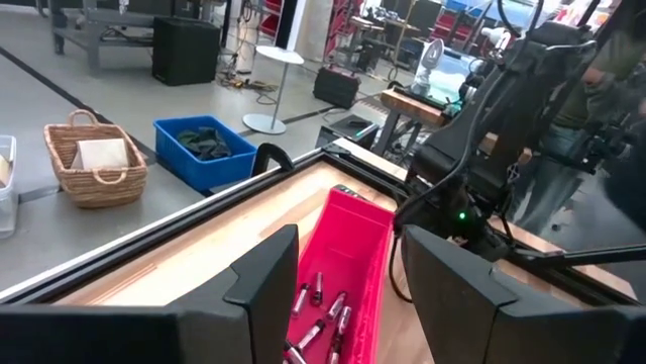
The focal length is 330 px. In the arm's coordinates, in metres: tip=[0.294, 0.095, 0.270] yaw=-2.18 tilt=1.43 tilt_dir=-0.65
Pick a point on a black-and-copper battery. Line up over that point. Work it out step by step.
Black-and-copper battery: at (335, 308)
Spot straight below the gripper: below the image
Error right in the image ~ 0.076 m
Error up in the image ~ 0.209 m
Image right, in the arm's axes = (cos(yaw), sin(yaw)) = (cos(-2.18), sin(-2.18)) = (-0.572, -0.820)
Image up, in the arm's axes = (-sin(yaw), cos(yaw)) = (0.820, -0.572)
Move = error right * image right + error up * image up = 0.076 * (-0.572, -0.820) + 0.209 * (0.820, -0.572) = (0.128, -0.182) m
New position = tip + move = (0.294, 0.095) + (0.128, -0.182) = (0.422, -0.087) m
Length of the move = sqrt(0.128**2 + (-0.182)**2) = 0.223 m
Already lined up (within 0.02 m)? 0.223 >= 0.02, so no
